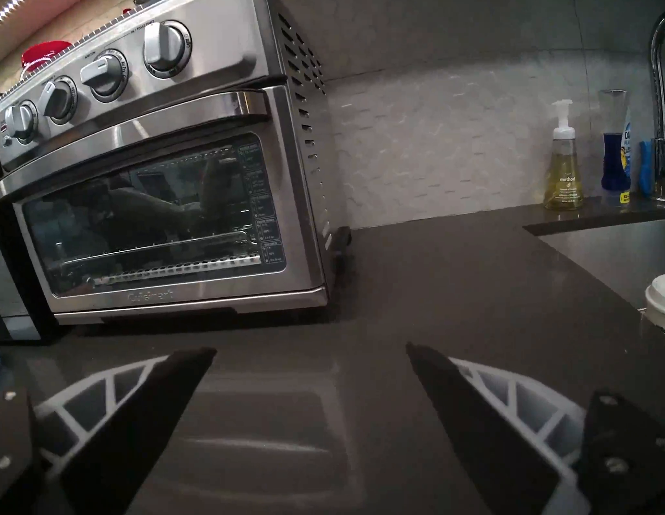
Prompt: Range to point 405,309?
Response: Depth: 13.5 in.

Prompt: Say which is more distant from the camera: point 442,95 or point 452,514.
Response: Point 442,95, by depth.

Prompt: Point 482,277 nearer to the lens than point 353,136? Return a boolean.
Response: true

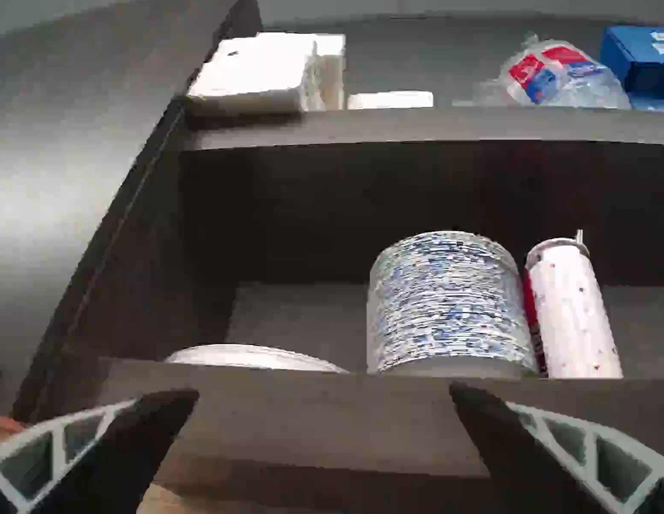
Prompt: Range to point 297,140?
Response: Depth: 21.2 in.

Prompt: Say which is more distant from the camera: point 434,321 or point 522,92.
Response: Point 522,92, by depth.

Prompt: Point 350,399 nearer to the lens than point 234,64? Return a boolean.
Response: true

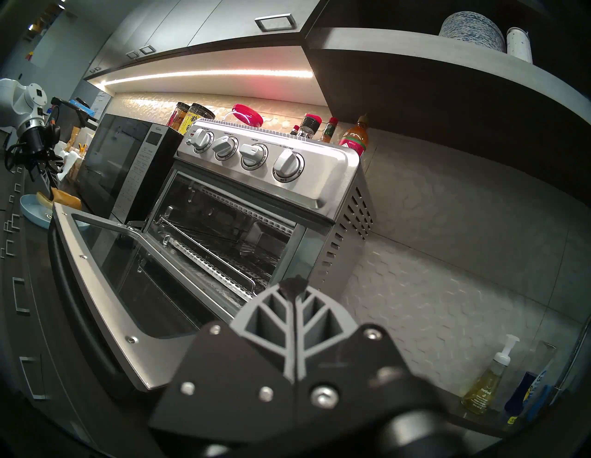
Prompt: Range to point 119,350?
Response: Depth: 5.7 in.

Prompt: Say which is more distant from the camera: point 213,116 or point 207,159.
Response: Point 213,116, by depth.

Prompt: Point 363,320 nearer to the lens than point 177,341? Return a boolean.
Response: false

